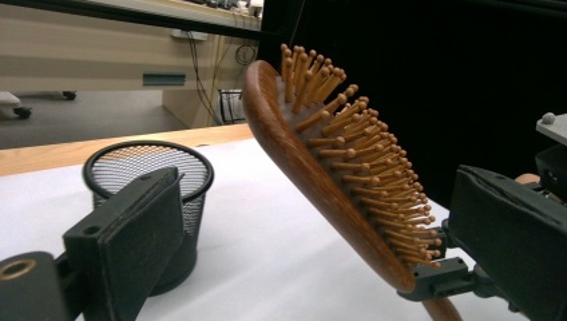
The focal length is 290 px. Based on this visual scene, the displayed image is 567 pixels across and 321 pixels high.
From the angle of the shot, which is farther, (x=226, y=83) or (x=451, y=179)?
(x=226, y=83)

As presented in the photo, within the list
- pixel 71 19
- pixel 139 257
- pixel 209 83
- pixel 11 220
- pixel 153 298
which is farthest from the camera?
pixel 209 83

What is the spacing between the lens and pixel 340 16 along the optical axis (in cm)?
139.7

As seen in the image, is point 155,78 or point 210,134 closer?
point 210,134

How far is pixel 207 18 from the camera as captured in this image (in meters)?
1.394

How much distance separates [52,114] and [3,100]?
0.658 feet

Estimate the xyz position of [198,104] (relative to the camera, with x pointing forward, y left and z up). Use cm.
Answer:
(169.8, 50.1, 32.6)

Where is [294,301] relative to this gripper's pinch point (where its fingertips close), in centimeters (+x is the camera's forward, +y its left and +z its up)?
(14.8, 0.0, -12.0)

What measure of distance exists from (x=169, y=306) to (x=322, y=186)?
0.197 metres

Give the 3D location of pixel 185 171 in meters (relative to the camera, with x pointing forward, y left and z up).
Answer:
(0.249, 0.085, -0.010)

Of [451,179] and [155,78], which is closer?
[451,179]

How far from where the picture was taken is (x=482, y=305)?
0.305 meters

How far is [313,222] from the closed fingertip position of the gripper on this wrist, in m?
0.265

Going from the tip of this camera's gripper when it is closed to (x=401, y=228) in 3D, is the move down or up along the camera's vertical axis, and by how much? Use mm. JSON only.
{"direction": "down", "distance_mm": 21}

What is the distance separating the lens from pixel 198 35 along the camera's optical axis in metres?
1.404

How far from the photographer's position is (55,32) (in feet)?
3.504

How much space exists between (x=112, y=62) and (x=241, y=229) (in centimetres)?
125.9

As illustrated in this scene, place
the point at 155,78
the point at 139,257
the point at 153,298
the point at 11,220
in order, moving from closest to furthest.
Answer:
the point at 139,257
the point at 153,298
the point at 11,220
the point at 155,78

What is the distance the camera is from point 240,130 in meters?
0.594

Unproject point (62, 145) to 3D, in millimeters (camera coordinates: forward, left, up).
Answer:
(405, 312, 22)

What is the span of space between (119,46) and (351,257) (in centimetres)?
133.1

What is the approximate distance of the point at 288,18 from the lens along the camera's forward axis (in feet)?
4.418

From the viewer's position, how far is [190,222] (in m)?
0.223

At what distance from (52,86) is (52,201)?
1.163 m

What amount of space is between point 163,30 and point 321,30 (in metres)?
0.738

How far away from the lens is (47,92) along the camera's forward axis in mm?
1791

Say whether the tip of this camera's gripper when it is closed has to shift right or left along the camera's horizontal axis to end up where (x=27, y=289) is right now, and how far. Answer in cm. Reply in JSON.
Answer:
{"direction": "left", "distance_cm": 5.3}
